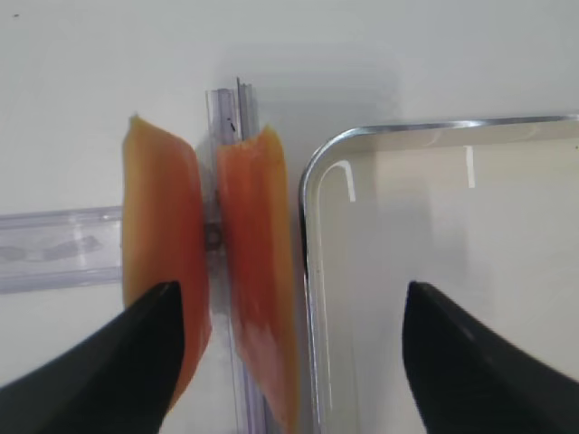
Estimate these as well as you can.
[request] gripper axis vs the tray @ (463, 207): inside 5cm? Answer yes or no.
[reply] No
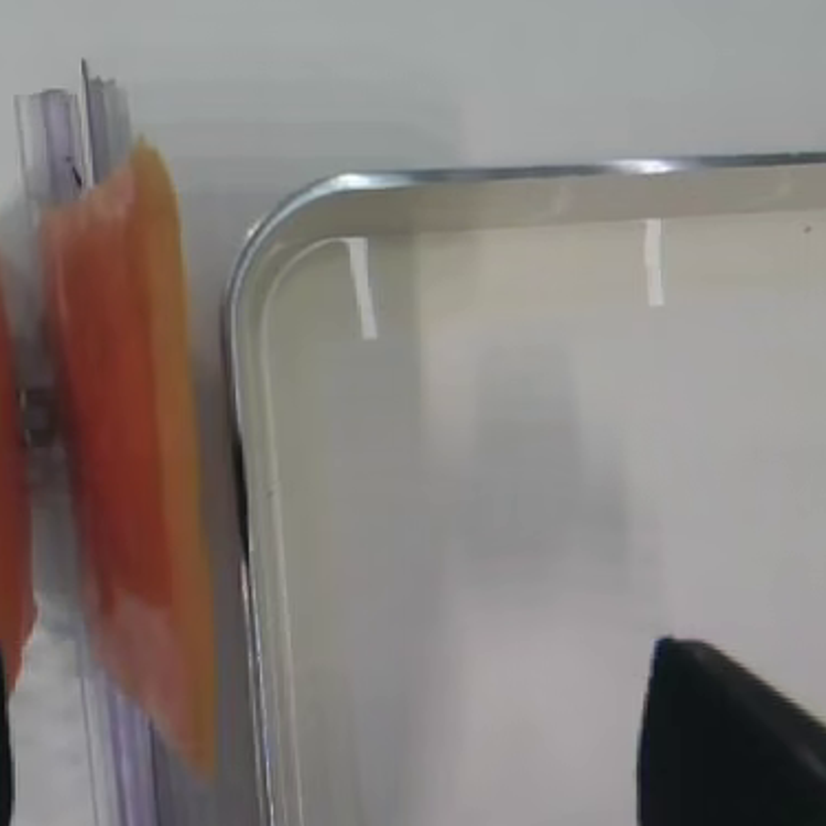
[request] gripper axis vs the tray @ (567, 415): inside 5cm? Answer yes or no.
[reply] No
